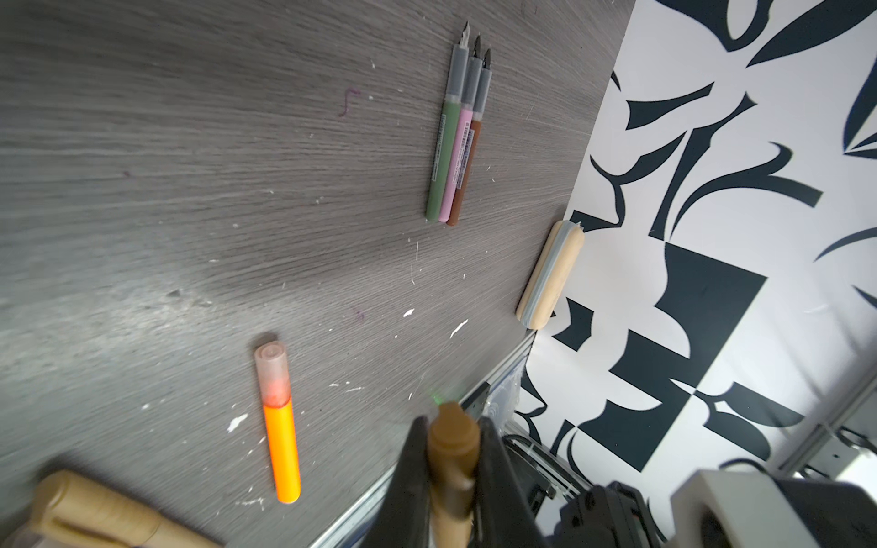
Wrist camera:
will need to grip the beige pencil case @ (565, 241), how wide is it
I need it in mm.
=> 54mm
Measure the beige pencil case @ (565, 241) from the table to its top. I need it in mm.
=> 41mm
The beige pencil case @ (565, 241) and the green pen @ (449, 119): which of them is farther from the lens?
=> The beige pencil case
